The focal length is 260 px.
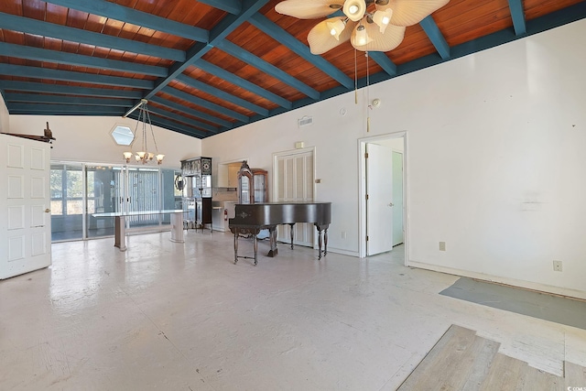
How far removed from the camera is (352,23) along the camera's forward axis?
6.95 feet

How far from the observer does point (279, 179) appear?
20.0 feet

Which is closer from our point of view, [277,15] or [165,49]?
[277,15]

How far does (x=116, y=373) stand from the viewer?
1.71 meters

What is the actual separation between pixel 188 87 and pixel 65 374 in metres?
5.33

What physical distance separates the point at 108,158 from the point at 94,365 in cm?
678

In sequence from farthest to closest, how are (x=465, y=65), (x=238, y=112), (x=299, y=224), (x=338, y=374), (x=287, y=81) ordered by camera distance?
(x=238, y=112) > (x=299, y=224) > (x=287, y=81) > (x=465, y=65) > (x=338, y=374)

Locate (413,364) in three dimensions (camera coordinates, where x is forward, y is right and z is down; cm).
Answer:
(179, 82, 115)

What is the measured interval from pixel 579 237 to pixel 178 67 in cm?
587

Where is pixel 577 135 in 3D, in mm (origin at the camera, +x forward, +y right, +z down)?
(2797, 3012, -630)

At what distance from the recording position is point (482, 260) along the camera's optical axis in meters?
3.39

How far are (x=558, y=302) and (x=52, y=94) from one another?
29.2ft

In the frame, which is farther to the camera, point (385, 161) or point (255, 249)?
point (385, 161)

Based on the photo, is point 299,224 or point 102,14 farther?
point 299,224

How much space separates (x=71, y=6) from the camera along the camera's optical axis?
2.78 metres

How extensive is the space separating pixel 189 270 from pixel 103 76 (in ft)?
12.9

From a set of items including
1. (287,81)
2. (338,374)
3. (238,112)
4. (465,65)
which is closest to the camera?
(338,374)

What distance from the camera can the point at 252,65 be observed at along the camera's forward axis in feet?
13.7

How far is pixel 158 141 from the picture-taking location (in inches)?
314

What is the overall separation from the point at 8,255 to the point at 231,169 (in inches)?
218

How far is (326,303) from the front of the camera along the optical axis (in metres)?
2.76

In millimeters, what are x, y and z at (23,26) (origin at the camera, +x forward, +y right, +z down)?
(3055, -3120, -1960)

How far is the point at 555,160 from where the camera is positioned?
2916 mm
